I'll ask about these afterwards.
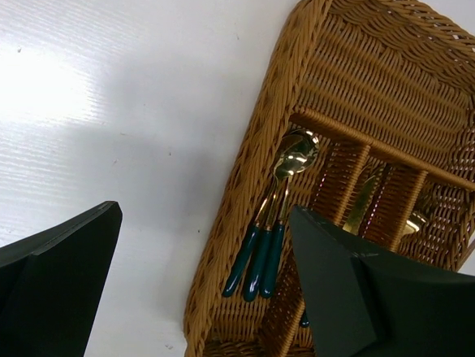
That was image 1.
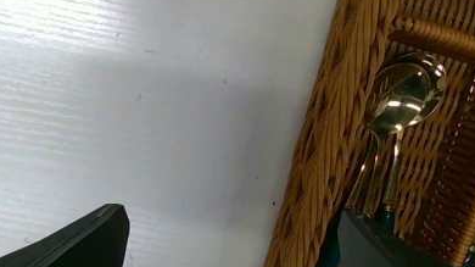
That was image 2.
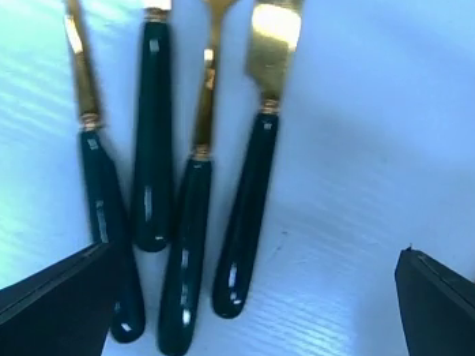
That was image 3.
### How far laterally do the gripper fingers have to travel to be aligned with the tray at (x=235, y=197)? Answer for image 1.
2.4 cm right, roughly.

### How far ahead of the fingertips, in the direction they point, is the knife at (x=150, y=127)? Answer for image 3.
5.4 cm ahead.

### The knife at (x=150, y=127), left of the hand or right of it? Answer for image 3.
Left, no doubt.

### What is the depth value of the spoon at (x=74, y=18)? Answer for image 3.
It's 17.7 cm away.

